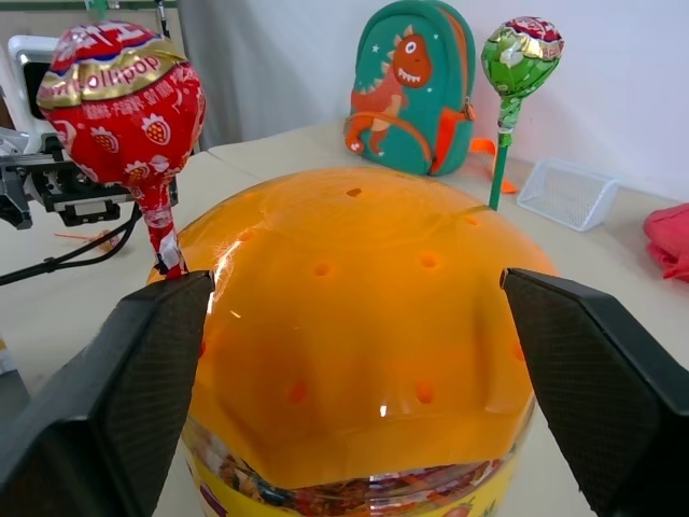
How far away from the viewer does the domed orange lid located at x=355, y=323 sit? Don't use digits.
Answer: four inches
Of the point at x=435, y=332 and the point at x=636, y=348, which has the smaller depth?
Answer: the point at x=636, y=348
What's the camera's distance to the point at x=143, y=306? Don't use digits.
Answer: three inches
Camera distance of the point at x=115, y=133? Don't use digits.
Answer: four inches
